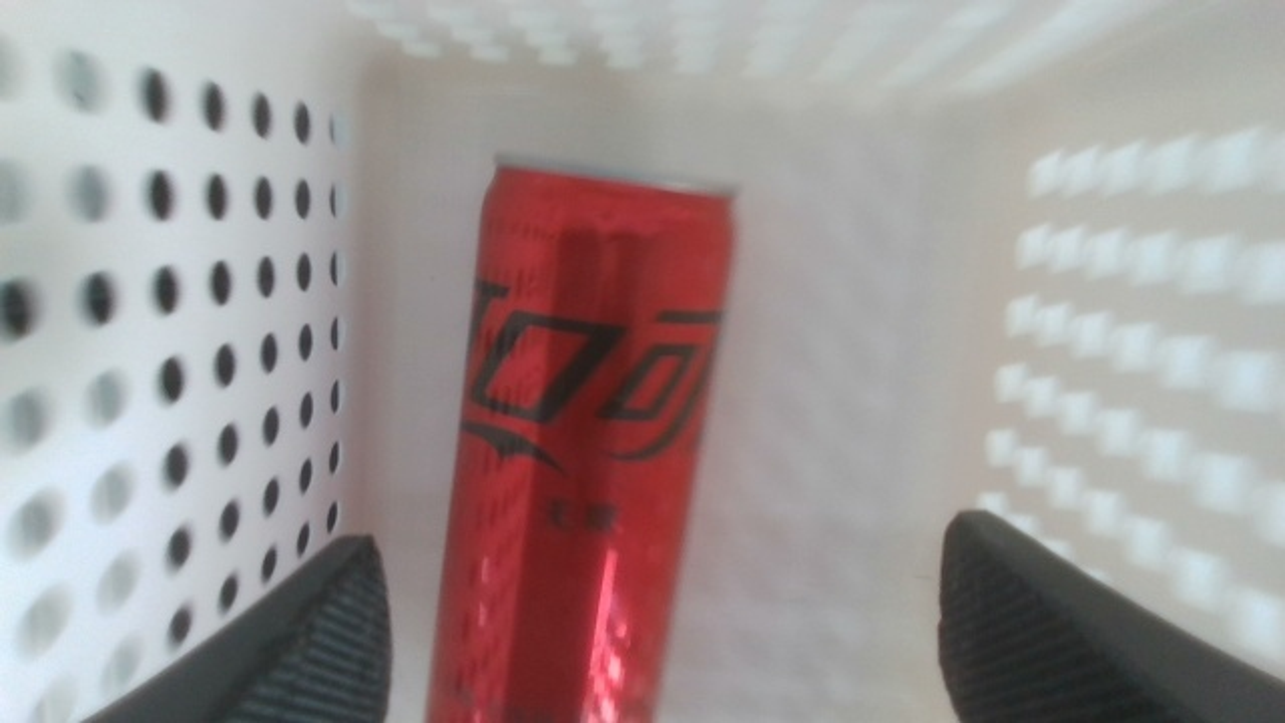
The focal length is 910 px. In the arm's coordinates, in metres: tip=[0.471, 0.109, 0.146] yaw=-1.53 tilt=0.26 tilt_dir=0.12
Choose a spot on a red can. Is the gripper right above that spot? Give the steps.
Red can: at (593, 430)
Where the gripper would land: (670, 464)
Offset right in the image ~ -0.016 m
Offset up in the image ~ 0.009 m
Image right, in the arm's axes = (cos(yaw), sin(yaw)) = (cos(-1.53), sin(-1.53)) = (0.041, -0.999)
Image up, in the arm's axes = (-sin(yaw), cos(yaw)) = (0.999, 0.041)
Move = offset right * image right + offset up * image up = -0.016 * (0.041, -0.999) + 0.009 * (0.999, 0.041) = (0.008, 0.016) m
New position = tip + move = (0.471, 0.109) + (0.008, 0.016) = (0.479, 0.125) m
Length of the move = sqrt(0.008**2 + 0.016**2) = 0.018 m
Lined up (within 0.02 m)? 0.018 < 0.02, so yes
